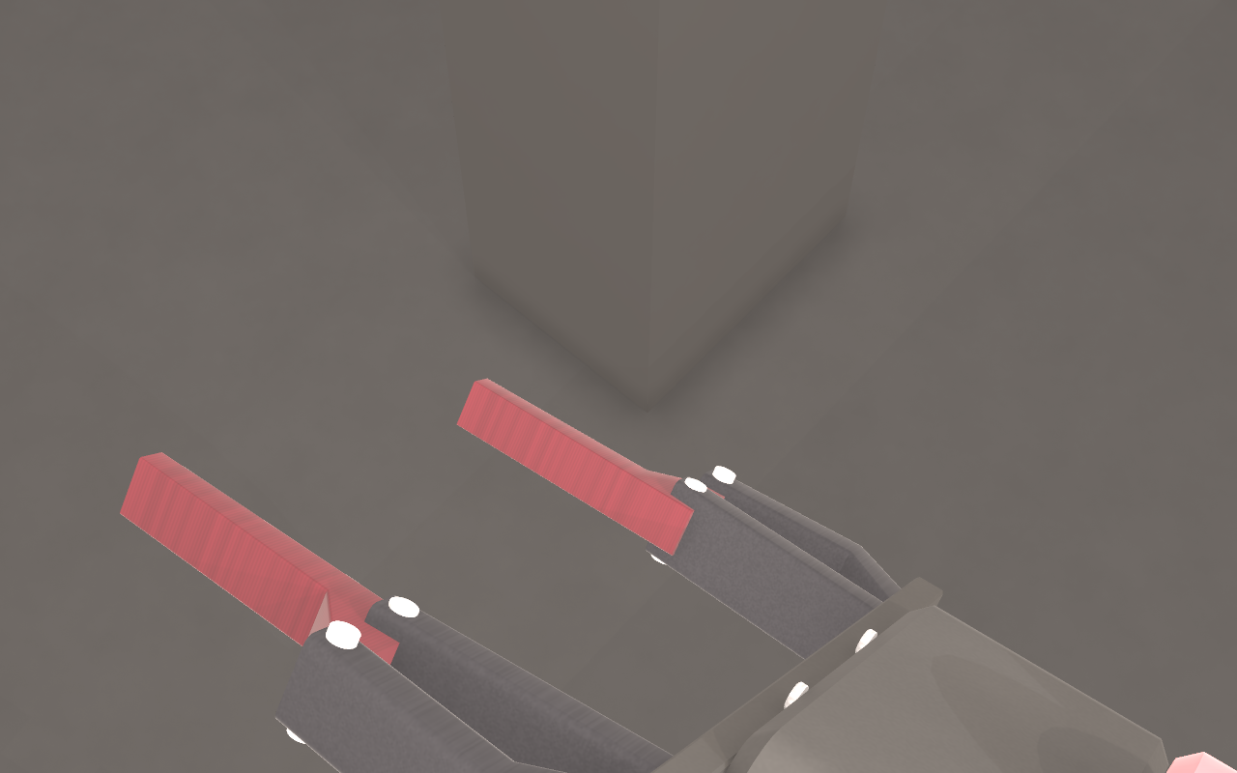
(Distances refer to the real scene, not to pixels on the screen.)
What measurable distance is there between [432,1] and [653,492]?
4.778 feet

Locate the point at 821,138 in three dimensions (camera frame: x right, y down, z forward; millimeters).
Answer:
(160, -195, 1450)

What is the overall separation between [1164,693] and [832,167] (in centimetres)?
49.2

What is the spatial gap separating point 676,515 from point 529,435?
3.5 centimetres

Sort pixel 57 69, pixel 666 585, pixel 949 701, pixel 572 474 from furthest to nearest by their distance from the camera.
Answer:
pixel 57 69 → pixel 666 585 → pixel 572 474 → pixel 949 701

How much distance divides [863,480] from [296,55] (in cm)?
66.5

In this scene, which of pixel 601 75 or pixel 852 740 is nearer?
pixel 852 740

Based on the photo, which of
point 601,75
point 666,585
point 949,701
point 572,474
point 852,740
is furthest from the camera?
point 666,585

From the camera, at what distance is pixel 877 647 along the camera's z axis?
0.30 meters

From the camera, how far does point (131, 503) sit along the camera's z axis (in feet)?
0.92

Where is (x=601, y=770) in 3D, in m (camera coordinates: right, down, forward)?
(-0.002, 0.052, 0.251)

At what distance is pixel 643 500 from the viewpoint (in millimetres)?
356

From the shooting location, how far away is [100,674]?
1.43 metres

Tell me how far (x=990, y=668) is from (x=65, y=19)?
1593mm

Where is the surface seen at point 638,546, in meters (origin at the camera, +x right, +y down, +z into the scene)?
(0.016, 0.128, 1.479)

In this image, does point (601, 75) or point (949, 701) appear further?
point (601, 75)

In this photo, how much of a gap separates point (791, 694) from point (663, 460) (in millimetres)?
1242

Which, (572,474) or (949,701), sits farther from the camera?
(572,474)

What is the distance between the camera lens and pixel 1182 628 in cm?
144.5

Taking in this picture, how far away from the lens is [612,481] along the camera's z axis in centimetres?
35.9

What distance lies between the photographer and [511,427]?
0.37 m

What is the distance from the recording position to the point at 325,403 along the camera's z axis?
154.1 centimetres

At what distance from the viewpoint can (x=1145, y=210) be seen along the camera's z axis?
1634 millimetres
